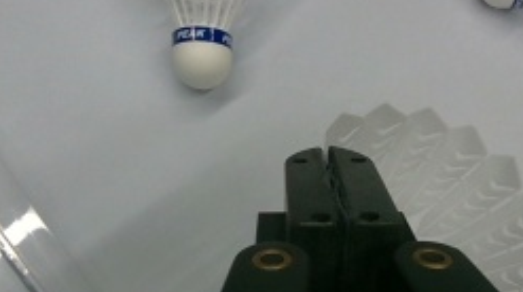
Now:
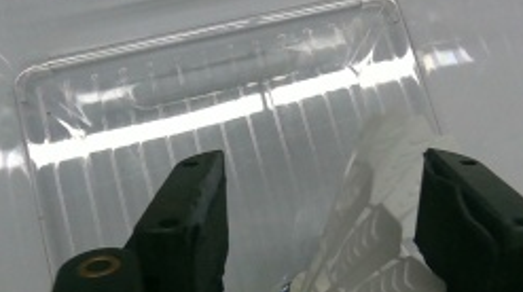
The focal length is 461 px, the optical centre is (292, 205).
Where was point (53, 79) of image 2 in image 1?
out of view
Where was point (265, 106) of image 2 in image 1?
out of view
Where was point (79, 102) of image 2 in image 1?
out of view
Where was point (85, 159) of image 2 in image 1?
out of view
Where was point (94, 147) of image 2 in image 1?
out of view
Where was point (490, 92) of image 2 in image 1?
out of view
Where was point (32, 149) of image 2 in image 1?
out of view
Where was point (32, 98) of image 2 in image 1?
out of view
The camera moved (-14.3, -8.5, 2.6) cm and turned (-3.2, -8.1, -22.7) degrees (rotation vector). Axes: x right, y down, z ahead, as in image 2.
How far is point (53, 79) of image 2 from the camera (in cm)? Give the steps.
Match in image 1: out of view, so can't triangulate
Depth by eye ≈ 17.2 cm
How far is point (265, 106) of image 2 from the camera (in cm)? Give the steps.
Match in image 1: out of view, so can't triangulate
Depth by eye ≈ 17.7 cm
